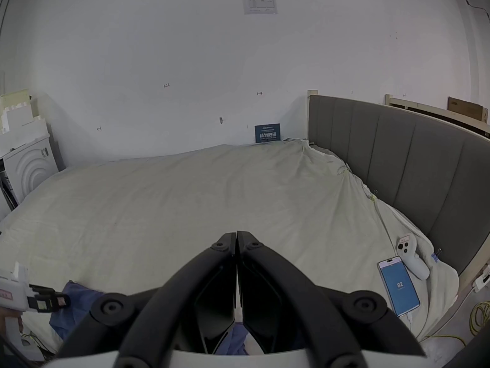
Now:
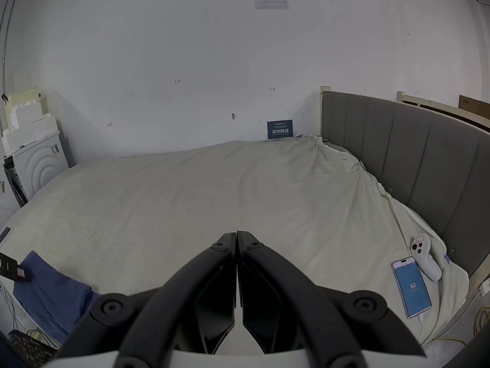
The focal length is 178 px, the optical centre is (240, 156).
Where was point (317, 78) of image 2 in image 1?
[304, 82]
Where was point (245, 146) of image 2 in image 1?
[232, 150]
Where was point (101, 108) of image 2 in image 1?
[90, 111]
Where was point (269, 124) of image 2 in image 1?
[257, 127]
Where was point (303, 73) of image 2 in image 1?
[291, 77]
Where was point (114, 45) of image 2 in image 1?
[105, 48]
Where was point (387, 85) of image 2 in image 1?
[375, 88]
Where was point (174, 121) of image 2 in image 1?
[162, 125]
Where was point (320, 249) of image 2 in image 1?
[305, 250]
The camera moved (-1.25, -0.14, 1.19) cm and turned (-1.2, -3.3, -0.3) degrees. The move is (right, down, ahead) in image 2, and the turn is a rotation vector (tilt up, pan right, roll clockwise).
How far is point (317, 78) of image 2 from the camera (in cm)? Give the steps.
Same point in image 1: (304, 82)
Lens distortion: too large to triangulate
Depth ≈ 108.2 cm
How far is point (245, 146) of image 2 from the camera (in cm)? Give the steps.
Same point in image 1: (232, 150)
Lens distortion: small
Corrected for the turn = (232, 150) rotated by (1.2, 3.3, 0.3) degrees = (242, 146)
Parallax in x = 242 - 245 = -3 px, too small to triangulate
Depth ≈ 109.2 cm
